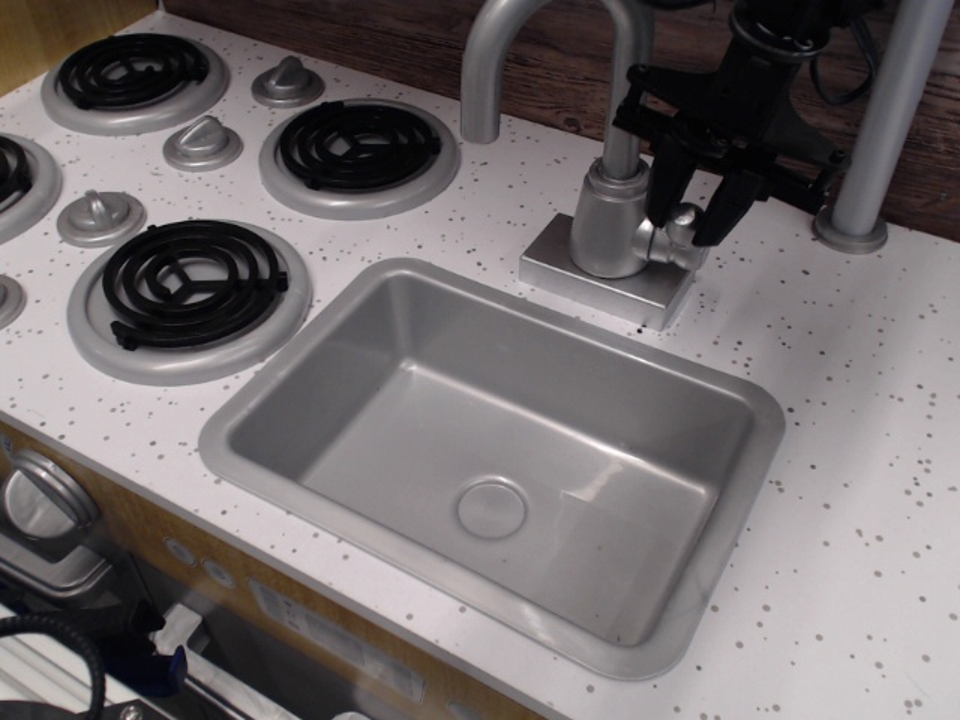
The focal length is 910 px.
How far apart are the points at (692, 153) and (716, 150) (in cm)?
1.2
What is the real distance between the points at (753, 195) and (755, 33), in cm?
7.5
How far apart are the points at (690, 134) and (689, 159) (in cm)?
1.1
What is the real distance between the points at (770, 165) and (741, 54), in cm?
5.6
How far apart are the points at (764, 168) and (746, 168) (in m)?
0.008
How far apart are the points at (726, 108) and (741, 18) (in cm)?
3.8
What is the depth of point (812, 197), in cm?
39.9
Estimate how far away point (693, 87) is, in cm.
40.1
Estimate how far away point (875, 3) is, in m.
0.349
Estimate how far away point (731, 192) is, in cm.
40.6
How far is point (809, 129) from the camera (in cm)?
39.5
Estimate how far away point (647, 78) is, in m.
0.399
